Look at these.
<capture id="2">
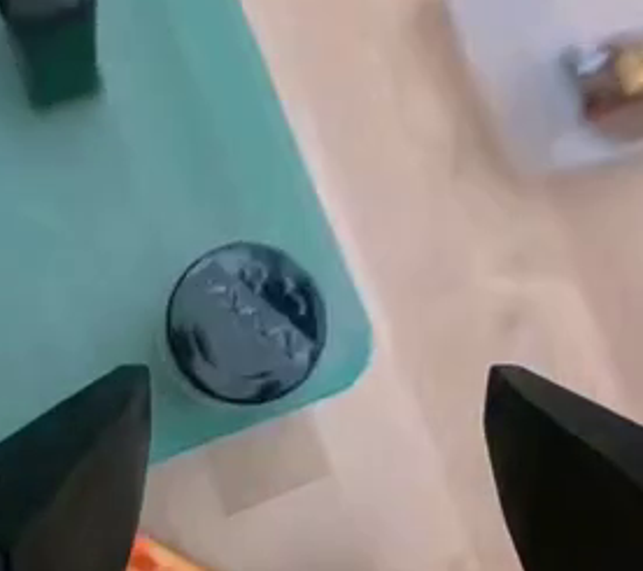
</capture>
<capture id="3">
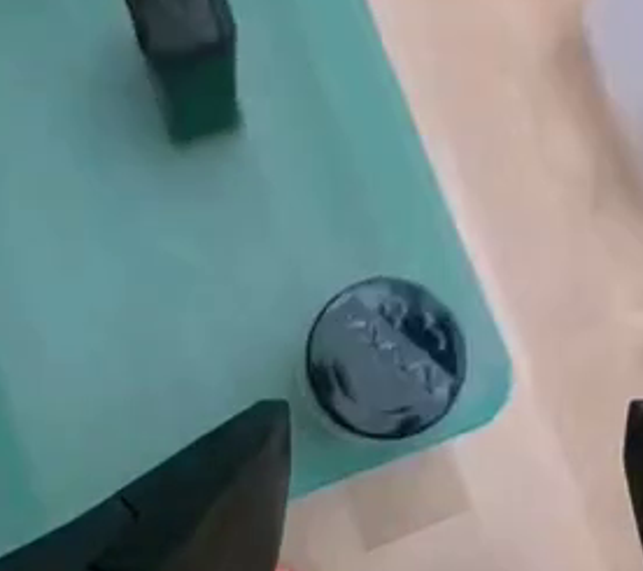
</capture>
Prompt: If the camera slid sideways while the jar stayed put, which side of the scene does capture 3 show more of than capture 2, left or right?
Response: left

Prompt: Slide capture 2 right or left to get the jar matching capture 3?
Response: right

